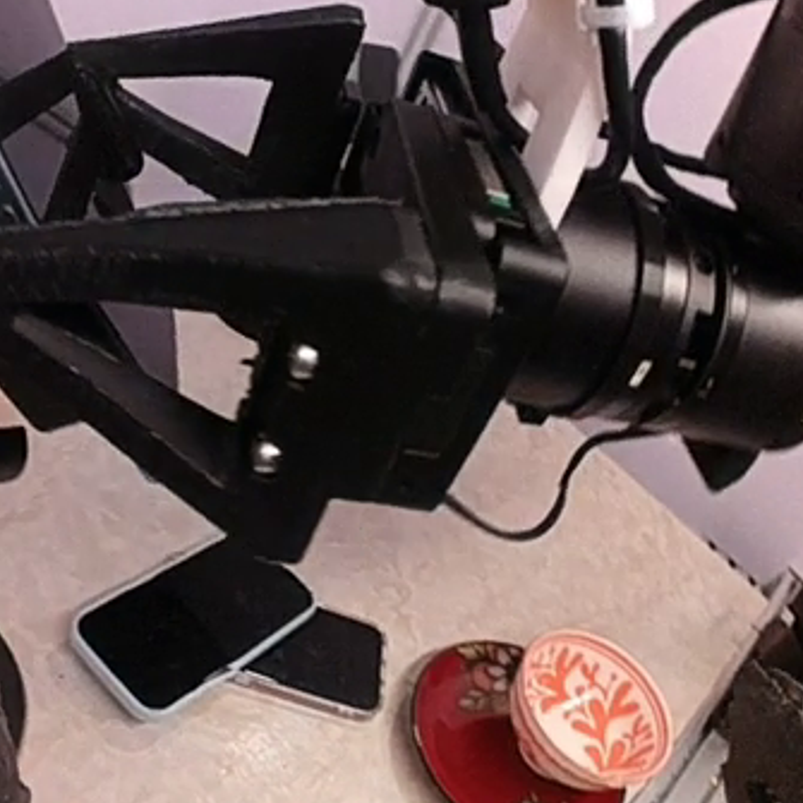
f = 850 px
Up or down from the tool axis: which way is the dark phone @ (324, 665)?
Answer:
down
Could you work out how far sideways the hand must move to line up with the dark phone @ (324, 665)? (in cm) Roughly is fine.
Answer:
left by 2 cm
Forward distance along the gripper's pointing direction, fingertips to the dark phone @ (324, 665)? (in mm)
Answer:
278 mm
